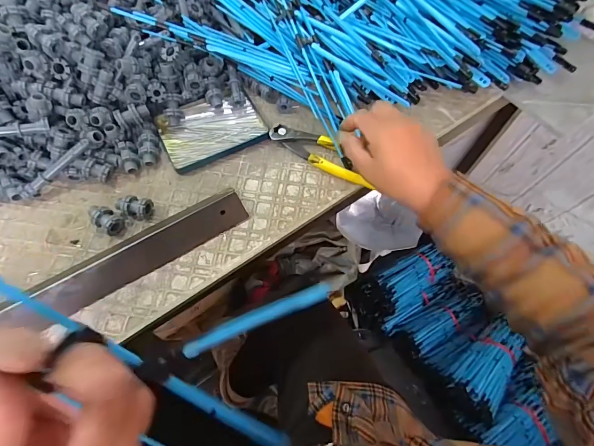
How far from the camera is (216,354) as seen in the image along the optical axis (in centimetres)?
87.3

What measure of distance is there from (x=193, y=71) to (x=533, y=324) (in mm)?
457

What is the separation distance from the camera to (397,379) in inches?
41.08

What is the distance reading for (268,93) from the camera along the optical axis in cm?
46.7

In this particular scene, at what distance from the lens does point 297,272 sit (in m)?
1.00

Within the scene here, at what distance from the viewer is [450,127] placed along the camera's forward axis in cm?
46.5

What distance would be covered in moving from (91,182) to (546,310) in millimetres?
487

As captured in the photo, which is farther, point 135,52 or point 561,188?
point 561,188

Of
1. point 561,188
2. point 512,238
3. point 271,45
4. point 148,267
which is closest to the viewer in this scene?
point 512,238

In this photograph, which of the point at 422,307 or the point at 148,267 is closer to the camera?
the point at 148,267

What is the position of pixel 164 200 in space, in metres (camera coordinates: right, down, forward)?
(-0.158, -0.027, 0.413)

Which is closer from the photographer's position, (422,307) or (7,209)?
(7,209)

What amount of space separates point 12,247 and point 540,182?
35.51 inches

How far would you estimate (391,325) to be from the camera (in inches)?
38.89

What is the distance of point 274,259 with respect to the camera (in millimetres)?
1036

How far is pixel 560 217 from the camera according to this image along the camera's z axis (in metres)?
0.73

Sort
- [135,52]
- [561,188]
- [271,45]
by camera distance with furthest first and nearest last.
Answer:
[561,188] → [271,45] → [135,52]

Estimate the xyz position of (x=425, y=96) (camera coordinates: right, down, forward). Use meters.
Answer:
(0.180, -0.177, 0.488)

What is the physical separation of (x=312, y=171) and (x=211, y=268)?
16.8 cm

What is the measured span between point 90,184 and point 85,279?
0.426 feet

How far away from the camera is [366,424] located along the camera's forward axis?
42.1cm

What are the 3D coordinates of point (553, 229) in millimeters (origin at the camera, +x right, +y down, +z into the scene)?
(557, 15, 757)

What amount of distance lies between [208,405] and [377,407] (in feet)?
1.10
